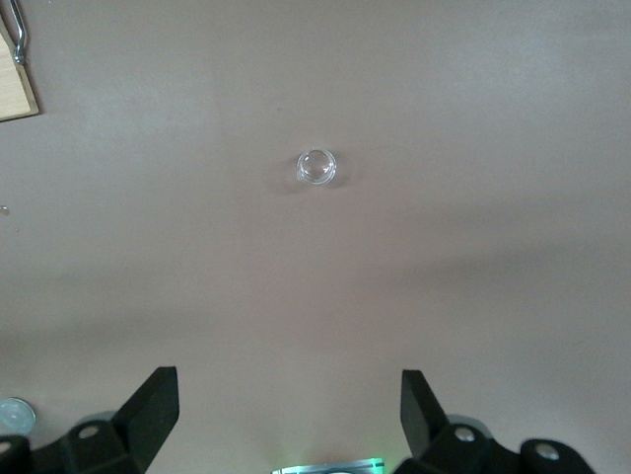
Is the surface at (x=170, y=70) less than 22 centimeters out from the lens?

No.

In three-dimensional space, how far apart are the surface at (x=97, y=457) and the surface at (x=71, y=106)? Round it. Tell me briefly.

The surface at (x=71, y=106) lies at a distance from the surface at (x=97, y=457) of about 56 centimeters.

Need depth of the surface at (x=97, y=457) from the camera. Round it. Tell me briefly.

In camera coordinates, the surface at (x=97, y=457) has a depth of 9 centimeters.

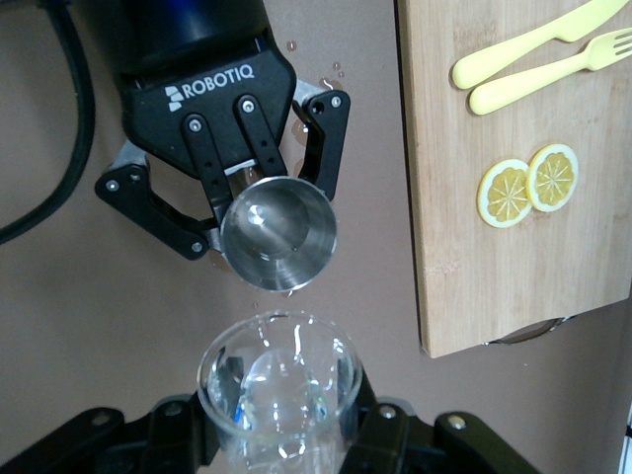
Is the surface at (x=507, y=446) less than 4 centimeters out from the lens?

No.

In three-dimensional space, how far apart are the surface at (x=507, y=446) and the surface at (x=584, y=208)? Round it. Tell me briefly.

The surface at (x=584, y=208) lies at a distance from the surface at (x=507, y=446) of about 33 centimeters.

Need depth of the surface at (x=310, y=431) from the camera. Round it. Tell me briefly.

In camera coordinates, the surface at (x=310, y=431) has a depth of 11 centimeters.

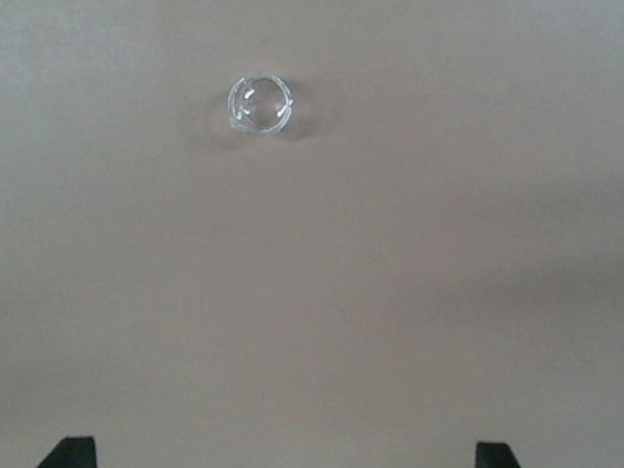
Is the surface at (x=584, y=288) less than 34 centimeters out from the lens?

No.

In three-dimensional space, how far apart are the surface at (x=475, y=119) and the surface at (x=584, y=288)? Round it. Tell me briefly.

The surface at (x=584, y=288) lies at a distance from the surface at (x=475, y=119) of about 19 centimeters.

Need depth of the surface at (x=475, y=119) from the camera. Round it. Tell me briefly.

In camera coordinates, the surface at (x=475, y=119) has a depth of 55 centimeters.

